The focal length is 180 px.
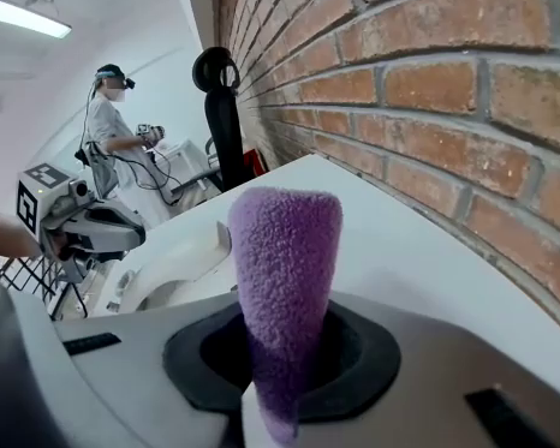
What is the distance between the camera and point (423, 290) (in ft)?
0.483

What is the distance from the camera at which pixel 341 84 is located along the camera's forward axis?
0.218m

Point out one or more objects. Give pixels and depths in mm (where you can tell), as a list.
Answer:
- person (112, 131)
- cloth (285, 263): 62 mm

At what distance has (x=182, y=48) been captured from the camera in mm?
1786

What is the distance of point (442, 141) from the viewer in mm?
130

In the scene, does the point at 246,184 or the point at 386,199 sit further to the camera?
the point at 246,184

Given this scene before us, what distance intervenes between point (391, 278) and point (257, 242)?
0.561 feet

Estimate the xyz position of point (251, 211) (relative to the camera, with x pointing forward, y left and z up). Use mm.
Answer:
(67, 10, 4)

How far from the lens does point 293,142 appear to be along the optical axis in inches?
22.89

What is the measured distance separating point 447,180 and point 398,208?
84 millimetres

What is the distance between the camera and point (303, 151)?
0.537 meters

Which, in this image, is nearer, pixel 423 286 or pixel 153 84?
pixel 423 286

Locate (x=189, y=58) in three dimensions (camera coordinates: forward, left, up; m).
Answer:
(1.904, 1.420, 2.447)

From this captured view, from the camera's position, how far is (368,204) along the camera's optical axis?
256 mm

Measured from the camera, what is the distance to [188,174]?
2.645m

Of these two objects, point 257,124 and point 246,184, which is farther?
point 257,124

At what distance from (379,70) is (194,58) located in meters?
3.237

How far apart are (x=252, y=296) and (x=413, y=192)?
243 millimetres
